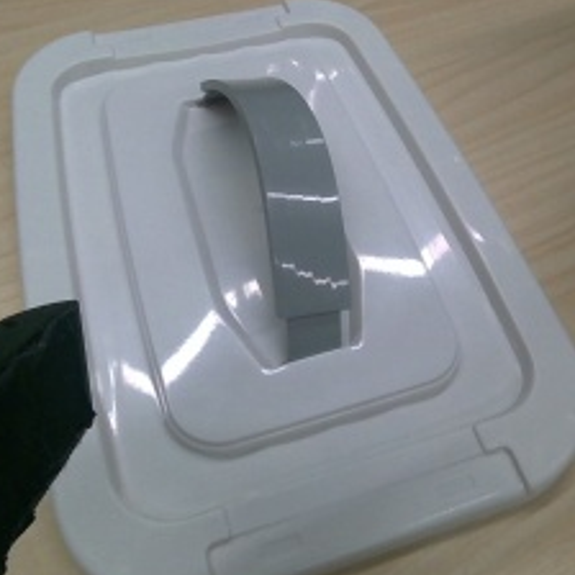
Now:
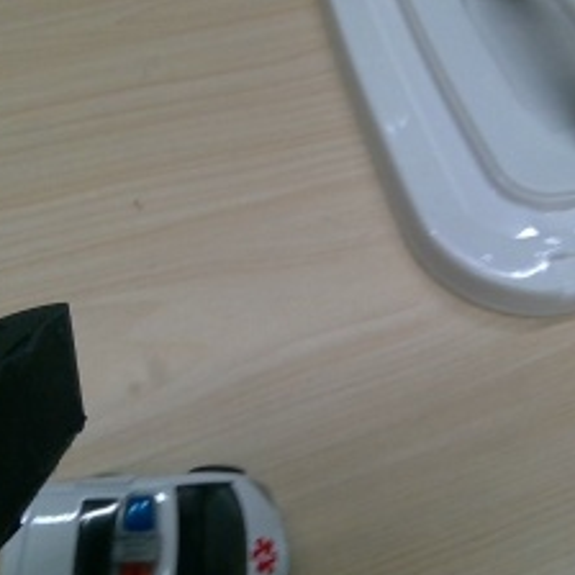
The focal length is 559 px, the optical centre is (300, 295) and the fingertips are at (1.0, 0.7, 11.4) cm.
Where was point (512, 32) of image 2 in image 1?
[223, 186]
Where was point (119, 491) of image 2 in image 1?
out of view
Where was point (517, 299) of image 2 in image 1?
out of view
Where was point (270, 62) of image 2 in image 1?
out of view
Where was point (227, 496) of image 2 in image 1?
out of view
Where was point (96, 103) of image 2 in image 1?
out of view
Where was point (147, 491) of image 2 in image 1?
out of view
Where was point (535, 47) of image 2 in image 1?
[245, 207]
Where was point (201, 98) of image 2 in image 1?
out of view
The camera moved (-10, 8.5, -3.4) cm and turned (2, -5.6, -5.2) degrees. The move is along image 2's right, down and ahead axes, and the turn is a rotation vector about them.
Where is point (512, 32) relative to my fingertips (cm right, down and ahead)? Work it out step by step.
Same point in image 1: (223, 186)
Lens distortion: small
Corrected for the turn = (223, 186) rotated by (-2, 5.6, 5.2) degrees = (287, 203)
Shift in x = 287 - 512 = -225 px
Pixels from centre = 287 - 300 = -13 px
Depth = (focal length · move right - pixels from centre · move ahead) / shift = (559 · (-10) - (-13) · (-3.4)) / (-225) = (-5590 - 44.2) / (-225) = -5634.2 / (-225) = 25.0 cm
Right of the camera = (x - centre x) · depth / focal length = (512 - 300) · 25.0 / 559 = 9.5 cm
Down from the camera = (y - centre y) · depth / focal length = (32 - 295) · 25.0 / 559 = -11.8 cm
Offset = (right, down, depth) - fingertips = (9.5, -11.8, 25.0) - (1.0, 0.7, 11.4) = (8.5, -12.5, 13.6) cm
Between the fingers? no
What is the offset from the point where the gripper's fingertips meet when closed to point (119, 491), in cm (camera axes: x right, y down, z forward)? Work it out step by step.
Same point in image 1: out of view, so can't triangulate
Estimated depth ≈ 12.1 cm
Right of the camera = (x - centre x) · depth / focal length = (119 - 300) · 12.1 / 559 = -3.9 cm
Down from the camera = (y - centre y) · depth / focal length = (491 - 295) · 12.1 / 559 = 4.2 cm
Offset = (right, down, depth) - fingertips = (-3.9, 4.2, 12.1) - (1.0, 0.7, 11.4) = (-4.9, 3.5, 0.7) cm
Between the fingers? no
